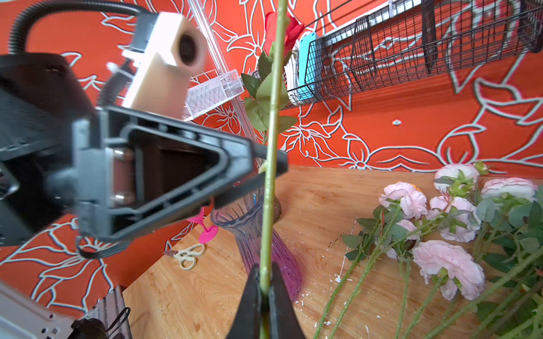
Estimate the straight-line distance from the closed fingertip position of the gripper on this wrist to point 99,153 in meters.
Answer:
0.099

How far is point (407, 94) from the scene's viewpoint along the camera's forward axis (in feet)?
1.573

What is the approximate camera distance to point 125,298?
569 mm

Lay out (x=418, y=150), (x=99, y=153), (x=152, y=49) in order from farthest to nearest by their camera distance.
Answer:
(x=418, y=150), (x=152, y=49), (x=99, y=153)

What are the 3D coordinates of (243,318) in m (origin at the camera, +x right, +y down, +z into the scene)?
(-0.007, 0.047, 0.062)

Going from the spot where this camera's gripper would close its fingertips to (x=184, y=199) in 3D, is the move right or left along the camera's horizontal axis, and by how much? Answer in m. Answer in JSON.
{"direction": "left", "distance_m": 0.037}

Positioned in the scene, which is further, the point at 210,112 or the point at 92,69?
the point at 210,112

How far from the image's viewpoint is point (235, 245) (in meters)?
0.572

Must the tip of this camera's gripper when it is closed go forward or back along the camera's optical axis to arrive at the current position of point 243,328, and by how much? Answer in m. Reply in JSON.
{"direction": "back", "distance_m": 0.036}

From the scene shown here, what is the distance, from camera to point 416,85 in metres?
0.459

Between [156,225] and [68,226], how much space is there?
71.1cm

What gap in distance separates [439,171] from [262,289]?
53.3 cm

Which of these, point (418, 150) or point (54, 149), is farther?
point (418, 150)

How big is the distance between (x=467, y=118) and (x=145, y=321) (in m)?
0.888

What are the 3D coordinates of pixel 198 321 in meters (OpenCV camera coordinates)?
(-0.145, 0.326, 0.416)

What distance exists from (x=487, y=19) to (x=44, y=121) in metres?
0.636

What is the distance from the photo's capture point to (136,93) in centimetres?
13.1

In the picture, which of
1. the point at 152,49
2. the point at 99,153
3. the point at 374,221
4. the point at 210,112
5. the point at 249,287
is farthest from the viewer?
the point at 210,112

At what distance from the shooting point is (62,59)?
0.478 ft

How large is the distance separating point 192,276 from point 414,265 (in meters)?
0.527

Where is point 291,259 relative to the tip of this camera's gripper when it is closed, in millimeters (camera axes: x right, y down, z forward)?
(54, 129, 283)

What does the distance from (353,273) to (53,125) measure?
465 millimetres

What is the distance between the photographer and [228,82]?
0.719m

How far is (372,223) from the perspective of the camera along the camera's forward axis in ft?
1.452

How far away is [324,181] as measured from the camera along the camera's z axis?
66.3 cm

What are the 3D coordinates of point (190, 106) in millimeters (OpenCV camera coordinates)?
(-244, -175, 625)
